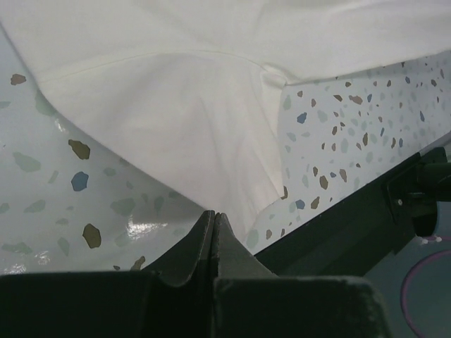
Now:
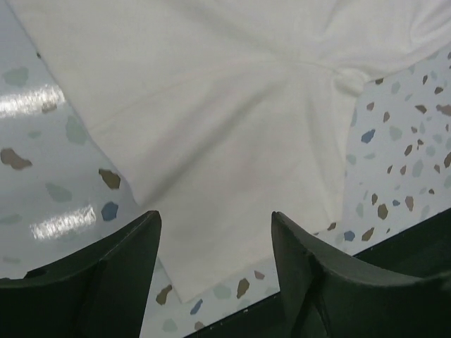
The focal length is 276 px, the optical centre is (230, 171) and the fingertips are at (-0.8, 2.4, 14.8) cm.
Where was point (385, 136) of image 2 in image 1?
[315, 119]
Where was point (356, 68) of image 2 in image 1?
[280, 68]
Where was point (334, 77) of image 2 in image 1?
[262, 72]
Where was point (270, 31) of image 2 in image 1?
[208, 26]
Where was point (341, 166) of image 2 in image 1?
[277, 146]
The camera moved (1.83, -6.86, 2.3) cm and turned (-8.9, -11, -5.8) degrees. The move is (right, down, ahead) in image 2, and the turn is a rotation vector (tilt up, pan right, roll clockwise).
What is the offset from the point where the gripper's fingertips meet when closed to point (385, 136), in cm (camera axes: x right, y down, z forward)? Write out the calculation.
Same point in image 1: (315, 119)
Lens distortion: small
Without the rotation = (315, 119) rotated by (8.9, 11, 5.8) degrees = (391, 79)
Parallax in y = 79 - 136 = -57 px
Pixels from centre = 79 - 171 = -92 px
Depth = (focal length × move down - pixels from centre × move ahead) / parallax = (276 × (-6.86) - (-92) × 2.3) / (-57) = (-1893.36 - (-211.6)) / (-57) = -1681.76 / (-57) = 29.5 cm
Right of the camera ≈ 16.8 cm
Down from the camera ≈ -3.7 cm
Offset = (right, down, depth) - fingertips = (16.8, -3.7, 29.5) - (-0.8, 2.4, 14.8) = (17.6, -6.1, 14.7) cm
Between the fingers? no
